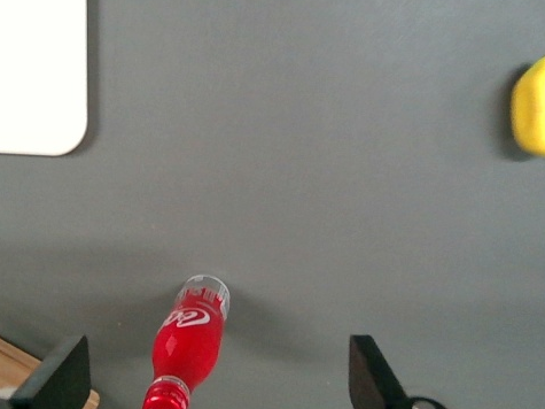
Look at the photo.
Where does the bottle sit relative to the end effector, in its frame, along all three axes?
Left by 3 cm, down by 8 cm and forward by 15 cm.

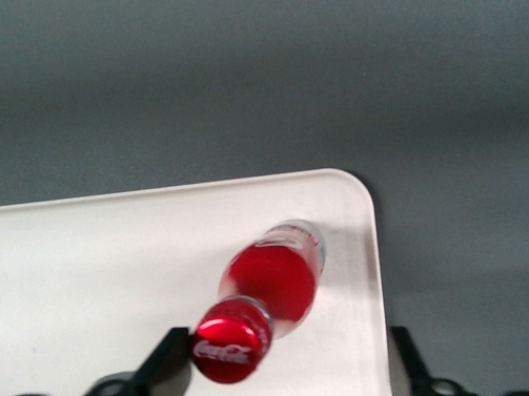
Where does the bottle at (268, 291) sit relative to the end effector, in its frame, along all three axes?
Left by 1 cm, up by 1 cm and forward by 4 cm.

